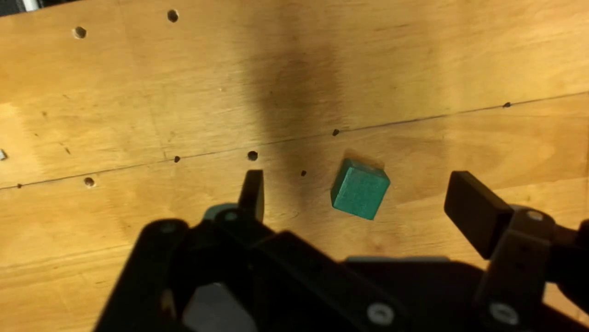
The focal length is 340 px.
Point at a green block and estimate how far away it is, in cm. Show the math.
Pixel: (362, 181)
Endpoints: (335, 180), (383, 197)
Span in the image = √((383 − 335)² + (197 − 180)²) = 51 px
True span ≈ 4.4 cm
Distance from the camera = focal length × true span ÷ span in the image = 340 × 4.4 ÷ 51 = 29.3 cm
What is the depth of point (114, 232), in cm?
33.4
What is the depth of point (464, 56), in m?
0.286
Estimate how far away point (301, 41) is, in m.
0.285
